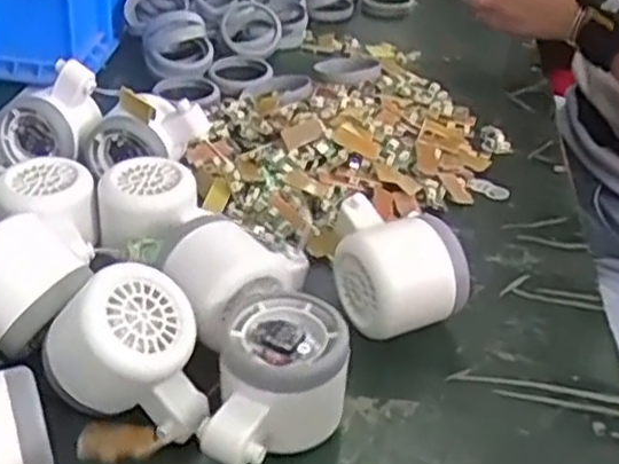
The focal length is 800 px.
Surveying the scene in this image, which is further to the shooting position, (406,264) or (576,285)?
(576,285)

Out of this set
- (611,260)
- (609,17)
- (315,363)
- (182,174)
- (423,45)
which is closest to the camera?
(315,363)

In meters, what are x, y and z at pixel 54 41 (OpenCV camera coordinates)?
(-0.210, -0.157, 0.641)

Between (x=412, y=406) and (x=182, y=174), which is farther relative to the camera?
(x=182, y=174)

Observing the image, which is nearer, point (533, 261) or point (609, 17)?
point (533, 261)

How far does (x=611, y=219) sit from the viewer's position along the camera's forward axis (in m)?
0.777

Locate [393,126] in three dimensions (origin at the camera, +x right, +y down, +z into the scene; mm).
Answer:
(62, -78, 592)

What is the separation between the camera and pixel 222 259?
1.355ft

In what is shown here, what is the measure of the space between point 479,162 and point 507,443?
0.264m

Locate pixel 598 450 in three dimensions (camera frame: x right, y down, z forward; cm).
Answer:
(13.6, 10.3, 39.2)

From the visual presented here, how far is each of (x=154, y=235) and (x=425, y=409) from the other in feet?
0.577

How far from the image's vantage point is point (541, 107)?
685mm

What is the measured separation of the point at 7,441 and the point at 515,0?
1.802 feet

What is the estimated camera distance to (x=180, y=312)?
0.377 meters

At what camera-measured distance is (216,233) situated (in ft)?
1.377

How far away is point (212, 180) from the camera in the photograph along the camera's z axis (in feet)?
1.793

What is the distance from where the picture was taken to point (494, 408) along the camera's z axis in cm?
41.1

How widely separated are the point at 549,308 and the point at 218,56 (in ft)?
1.347

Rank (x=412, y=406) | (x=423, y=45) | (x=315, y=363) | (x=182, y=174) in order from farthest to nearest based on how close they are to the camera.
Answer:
(x=423, y=45) > (x=182, y=174) > (x=412, y=406) > (x=315, y=363)

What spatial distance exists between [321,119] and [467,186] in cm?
11.4

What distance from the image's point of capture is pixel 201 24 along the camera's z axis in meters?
0.709

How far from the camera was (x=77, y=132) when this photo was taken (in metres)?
0.532

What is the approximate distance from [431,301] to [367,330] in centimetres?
4.1
